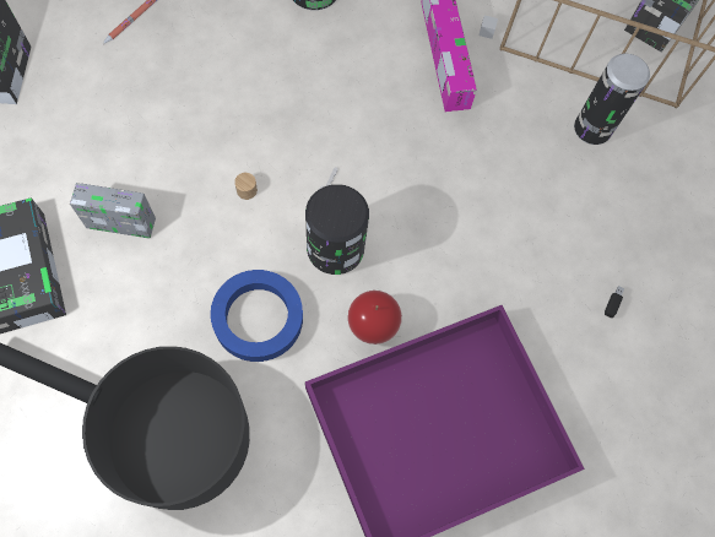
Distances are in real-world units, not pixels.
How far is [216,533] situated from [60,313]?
32.7 centimetres

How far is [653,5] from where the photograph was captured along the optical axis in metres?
1.060

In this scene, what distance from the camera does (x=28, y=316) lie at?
0.891m

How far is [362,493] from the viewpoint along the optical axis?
0.857 meters

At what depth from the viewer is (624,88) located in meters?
0.928

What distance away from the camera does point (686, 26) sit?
1.132 metres

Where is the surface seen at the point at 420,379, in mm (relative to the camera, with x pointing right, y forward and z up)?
(76, 911, -135)

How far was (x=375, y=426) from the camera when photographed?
88.7 centimetres

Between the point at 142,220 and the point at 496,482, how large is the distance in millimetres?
527

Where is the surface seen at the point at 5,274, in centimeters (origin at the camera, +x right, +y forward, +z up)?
(-41.7, 88.9, -0.7)

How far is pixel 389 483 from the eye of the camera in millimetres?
863

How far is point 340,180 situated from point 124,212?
28.2 centimetres

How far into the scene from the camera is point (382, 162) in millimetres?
1023

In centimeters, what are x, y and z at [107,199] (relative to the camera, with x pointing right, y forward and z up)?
(-30.0, 90.6, 8.3)

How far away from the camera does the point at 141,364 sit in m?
0.841
